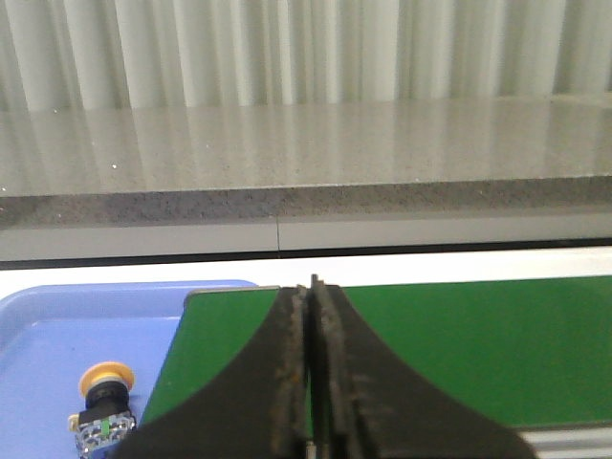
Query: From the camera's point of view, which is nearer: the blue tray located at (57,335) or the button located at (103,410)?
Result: the button
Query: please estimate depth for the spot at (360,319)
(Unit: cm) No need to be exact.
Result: 10 centimetres
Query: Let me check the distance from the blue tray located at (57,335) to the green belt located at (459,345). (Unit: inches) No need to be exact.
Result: 15 inches
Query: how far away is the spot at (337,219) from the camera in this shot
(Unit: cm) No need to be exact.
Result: 58 centimetres
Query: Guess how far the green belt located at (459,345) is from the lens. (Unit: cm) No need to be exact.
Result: 32 centimetres
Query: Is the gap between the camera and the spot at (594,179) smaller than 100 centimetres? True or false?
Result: true
